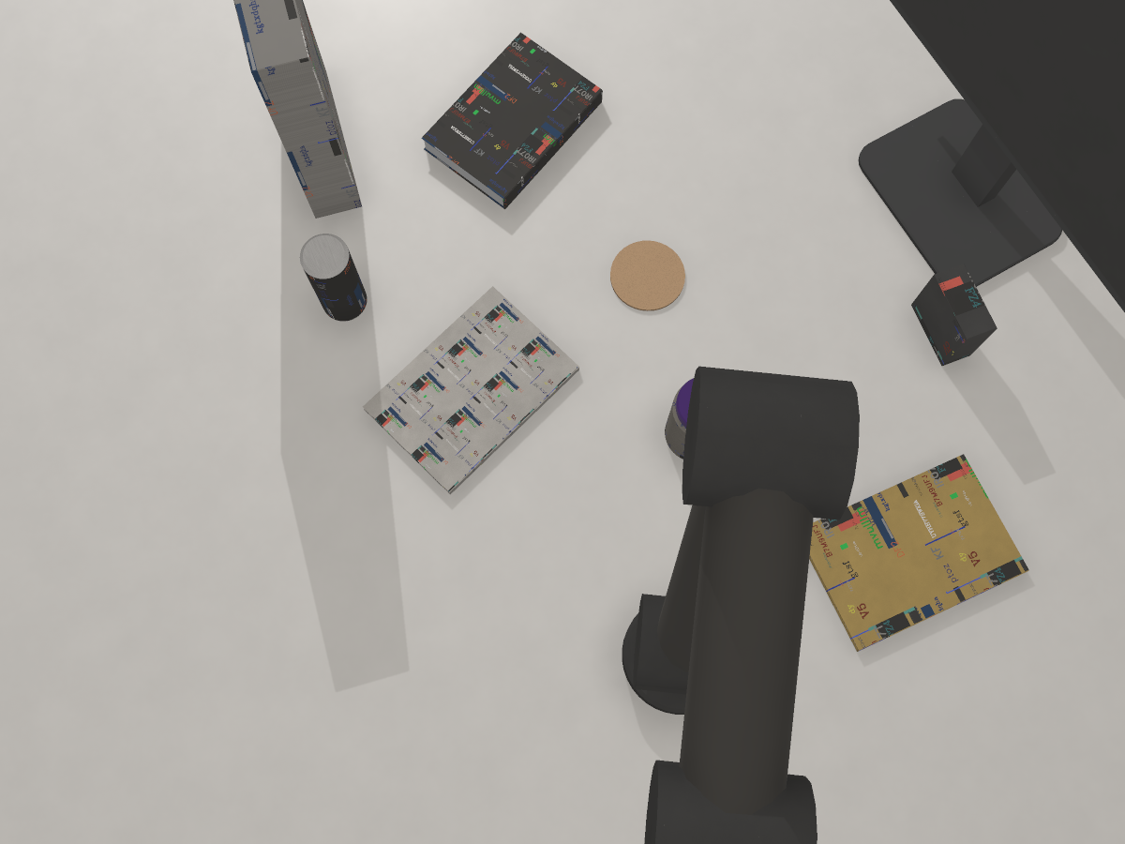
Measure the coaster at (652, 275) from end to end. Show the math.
Real size ≈ 8.8 cm
Endpoints: (610, 275), (684, 275)
Size in the image = 684 - 610 = 74 px
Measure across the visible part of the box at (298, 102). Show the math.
Real size ≈ 6.7 cm
Endpoints: (269, 112), (331, 92)
Size in the image = sqrt((331 - 269)^2 + (112 - 92)^2) = 65 px
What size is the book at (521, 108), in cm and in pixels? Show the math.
Real size ≈ 19.5 cm
Endpoints: (460, 177), (563, 62)
Size in the image = sqrt((563 - 460)^2 + (177 - 62)^2) = 154 px
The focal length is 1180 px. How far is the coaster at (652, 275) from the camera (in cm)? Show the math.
Distance from the camera = focal length * real size / size in the image = 1180 * 8.8 / 74 = 140.3 cm
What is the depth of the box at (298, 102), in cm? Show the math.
Distance from the camera = focal length * real size / size in the image = 1180 * 6.7 / 65 = 121.6 cm
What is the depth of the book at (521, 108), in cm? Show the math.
Distance from the camera = focal length * real size / size in the image = 1180 * 19.5 / 154 = 149.4 cm
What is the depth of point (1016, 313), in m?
1.400
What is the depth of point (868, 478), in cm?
134.3
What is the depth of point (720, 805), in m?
0.762
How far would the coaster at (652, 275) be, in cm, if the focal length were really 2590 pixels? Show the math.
Distance from the camera = focal length * real size / size in the image = 2590 * 8.8 / 74 = 308.0 cm
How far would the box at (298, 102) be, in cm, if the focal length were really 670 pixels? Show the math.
Distance from the camera = focal length * real size / size in the image = 670 * 6.7 / 65 = 69.1 cm
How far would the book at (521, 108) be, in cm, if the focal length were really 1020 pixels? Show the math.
Distance from the camera = focal length * real size / size in the image = 1020 * 19.5 / 154 = 129.2 cm
